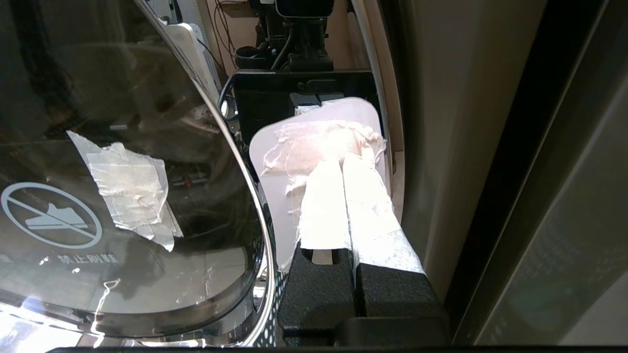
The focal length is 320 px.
Estimate how far from the lens the spot at pixel [570, 251] is. Use millimeters. Leave out the unit.
203
What depth would a depth sensor at the camera report for the spot at pixel [594, 326]? Use millimeters. Leave out the unit.
240
Estimate depth: the spot at pixel [524, 330]. Use millimeters. Leave out the unit.
285
Tell me how far into the scene the spot at pixel [462, 317] sits, measured from the camera. Use millimeters. Leave out the unit.
326
Estimate the distance between the camera and the spot at pixel [578, 169]. Use millimeters. Leave out the unit.
167
Would you say the spot at pixel [508, 323] is behind the spot at pixel [584, 128], depth-wise, from the camera's view? (yes/no)
Yes
How far off is the spot at pixel [570, 251] from the spot at pixel [462, 317]? Use millimeters. Leave out the unit.
158
Measure the spot at pixel [584, 128] to the spot at pixel [594, 326], straight line. Use millimeters. Leave out the unit.
182
